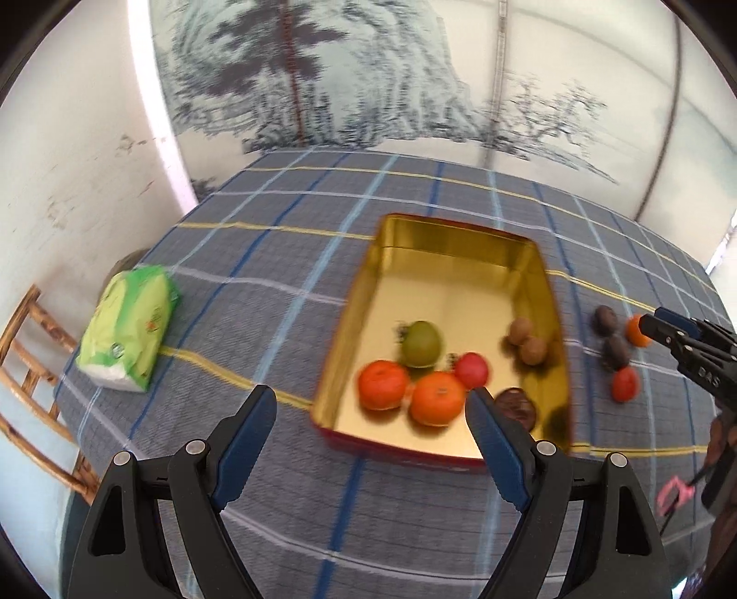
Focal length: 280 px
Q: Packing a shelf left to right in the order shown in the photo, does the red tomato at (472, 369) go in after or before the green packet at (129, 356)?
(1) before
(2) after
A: (2)
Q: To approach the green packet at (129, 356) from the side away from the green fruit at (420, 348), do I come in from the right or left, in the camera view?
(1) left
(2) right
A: (1)
